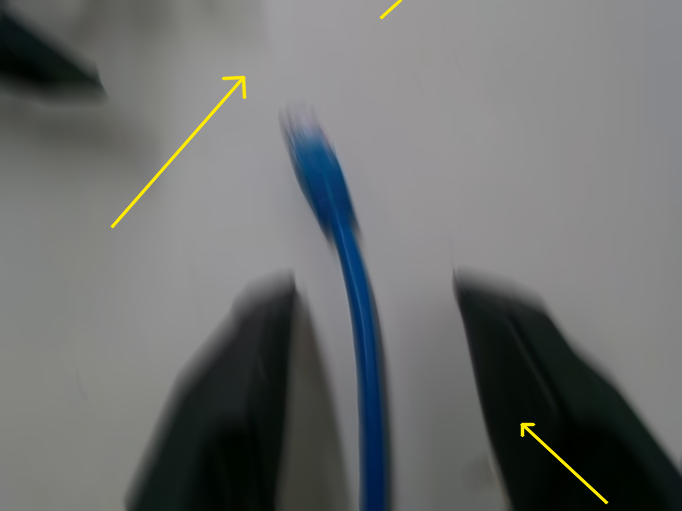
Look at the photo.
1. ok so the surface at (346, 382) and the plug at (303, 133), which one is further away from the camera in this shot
The plug at (303, 133).
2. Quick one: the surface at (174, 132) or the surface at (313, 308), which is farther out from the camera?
The surface at (174, 132).
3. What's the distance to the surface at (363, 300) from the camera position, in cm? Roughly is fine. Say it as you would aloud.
Ten centimetres.
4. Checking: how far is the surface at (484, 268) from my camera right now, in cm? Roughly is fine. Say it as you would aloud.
Twelve centimetres.
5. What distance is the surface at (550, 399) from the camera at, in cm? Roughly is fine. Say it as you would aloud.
Six centimetres.
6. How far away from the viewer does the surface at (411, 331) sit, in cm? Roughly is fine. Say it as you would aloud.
Eleven centimetres.
